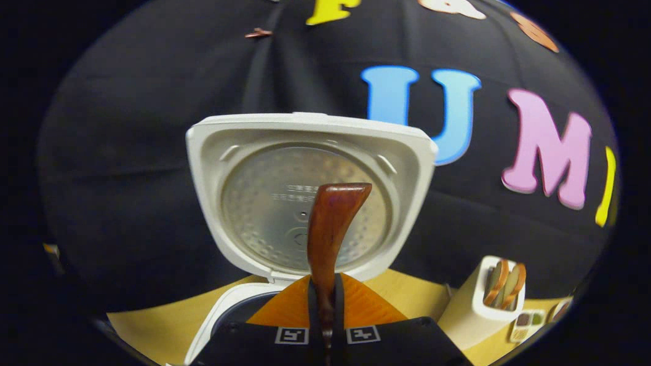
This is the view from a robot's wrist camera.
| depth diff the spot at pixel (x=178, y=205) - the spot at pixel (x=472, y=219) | 0.24m |
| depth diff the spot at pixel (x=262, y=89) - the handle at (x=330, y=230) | 0.48m |
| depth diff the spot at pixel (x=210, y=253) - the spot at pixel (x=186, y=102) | 0.24m |
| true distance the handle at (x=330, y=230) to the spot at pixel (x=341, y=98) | 0.52m |
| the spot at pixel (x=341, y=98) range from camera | 0.52m |
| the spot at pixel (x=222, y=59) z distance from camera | 0.58m |
